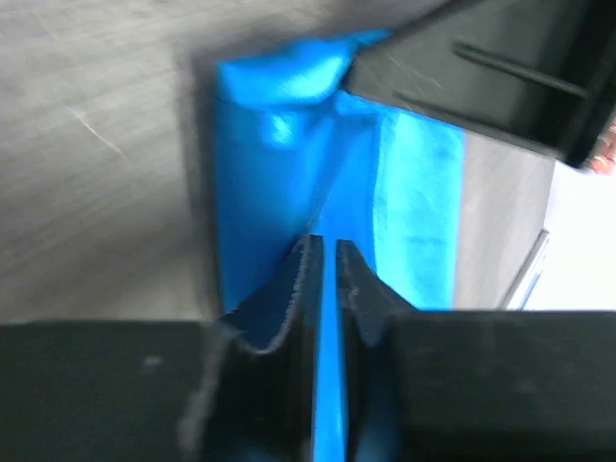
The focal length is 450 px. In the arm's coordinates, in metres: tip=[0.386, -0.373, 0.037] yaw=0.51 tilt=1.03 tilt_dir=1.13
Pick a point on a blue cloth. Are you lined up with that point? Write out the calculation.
Blue cloth: pixel (325, 161)
Where the gripper would land if it went straight down: (287, 231)
Error right in the picture ~ 0.009 m
Error up in the picture ~ 0.026 m
Picture right, in the arm's axes = (cos(yaw), sin(yaw)) = (cos(0.51), sin(0.51)) = (0.873, 0.488)
Picture up, in the arm's axes = (-sin(yaw), cos(yaw)) = (-0.488, 0.873)
Move = error right * picture right + error up * picture up = 0.009 * (0.873, 0.488) + 0.026 * (-0.488, 0.873) = (-0.005, 0.027) m
Target = tip + move = (0.386, -0.373) + (-0.005, 0.027) = (0.381, -0.346) m
Distance to move = sqrt((-0.005)**2 + 0.027**2) = 0.027 m
Lined up (within 0.02 m)? 0.027 >= 0.02, so no
